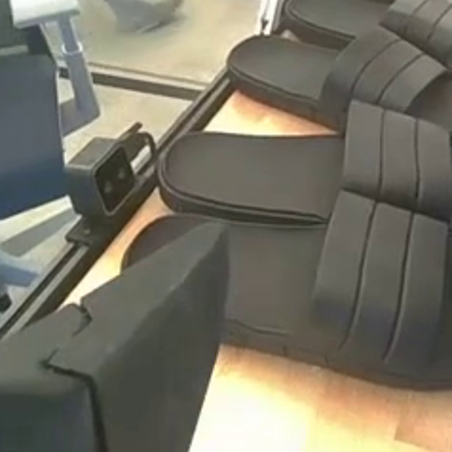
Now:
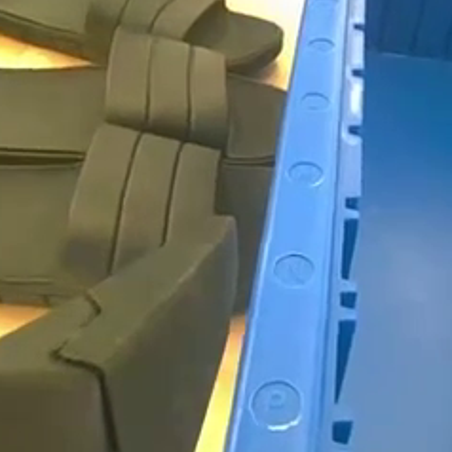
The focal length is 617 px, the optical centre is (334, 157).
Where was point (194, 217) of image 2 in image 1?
[425, 287]
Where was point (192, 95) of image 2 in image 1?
[420, 168]
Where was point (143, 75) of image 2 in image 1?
[376, 147]
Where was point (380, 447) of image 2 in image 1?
out of view
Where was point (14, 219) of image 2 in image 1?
[262, 273]
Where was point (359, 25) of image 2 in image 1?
out of view
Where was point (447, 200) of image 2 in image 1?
out of view
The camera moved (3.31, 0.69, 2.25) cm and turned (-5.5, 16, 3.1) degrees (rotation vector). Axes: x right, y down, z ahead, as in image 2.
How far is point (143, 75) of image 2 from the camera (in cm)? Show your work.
In image 1: (376, 147)
Lens distortion: small
Without the rotation = (376, 147) rotated by (5.5, -16, -3.1) degrees = (199, 89)
Shift in x = 199 - 143 = 56 px
Pixels from centre = 199 - 334 = -135 px
Depth = (focal length * move right - pixels from centre * move ahead) / shift = (617 * 3.31 - (-135) * 2.25) / 56 = (2042.27 - (-303.75)) / 56 = 2346.02 / 56 = 41.9 cm
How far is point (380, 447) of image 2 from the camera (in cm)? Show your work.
In image 1: out of view, so can't triangulate
Depth by eye ≈ 30.6 cm
